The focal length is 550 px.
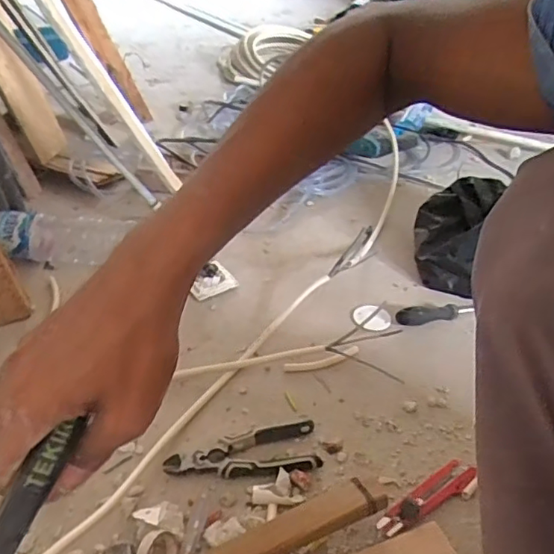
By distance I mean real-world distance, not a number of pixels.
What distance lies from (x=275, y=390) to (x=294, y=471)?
139 mm

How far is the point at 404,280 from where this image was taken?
97.7cm

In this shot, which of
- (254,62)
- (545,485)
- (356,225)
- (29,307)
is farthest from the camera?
(254,62)

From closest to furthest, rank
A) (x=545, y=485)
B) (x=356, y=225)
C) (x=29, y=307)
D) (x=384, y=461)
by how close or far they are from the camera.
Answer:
(x=545, y=485) → (x=384, y=461) → (x=29, y=307) → (x=356, y=225)

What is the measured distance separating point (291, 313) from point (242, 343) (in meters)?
0.10

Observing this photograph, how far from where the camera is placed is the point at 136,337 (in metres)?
0.27

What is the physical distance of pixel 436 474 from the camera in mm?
658

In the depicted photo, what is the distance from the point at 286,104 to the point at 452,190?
0.76 meters

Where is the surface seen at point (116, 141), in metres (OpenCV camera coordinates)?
(-0.391, -0.329, 1.345)

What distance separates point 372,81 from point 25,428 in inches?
11.08

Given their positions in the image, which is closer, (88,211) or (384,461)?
(384,461)

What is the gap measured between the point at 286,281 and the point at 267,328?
136 millimetres

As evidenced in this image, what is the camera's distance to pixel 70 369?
265mm

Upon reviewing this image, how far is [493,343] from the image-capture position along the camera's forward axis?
0.31 metres

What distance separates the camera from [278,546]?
1.822 feet

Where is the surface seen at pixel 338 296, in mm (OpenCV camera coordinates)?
(104, 33, 930)

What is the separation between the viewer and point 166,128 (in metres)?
1.49

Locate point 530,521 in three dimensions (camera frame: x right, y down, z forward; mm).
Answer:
(183, 176, 398)

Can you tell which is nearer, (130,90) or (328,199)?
(328,199)

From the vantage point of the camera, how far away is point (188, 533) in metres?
0.60

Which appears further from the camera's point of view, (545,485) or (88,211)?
(88,211)

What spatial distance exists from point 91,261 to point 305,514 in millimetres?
590

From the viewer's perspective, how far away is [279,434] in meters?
0.70
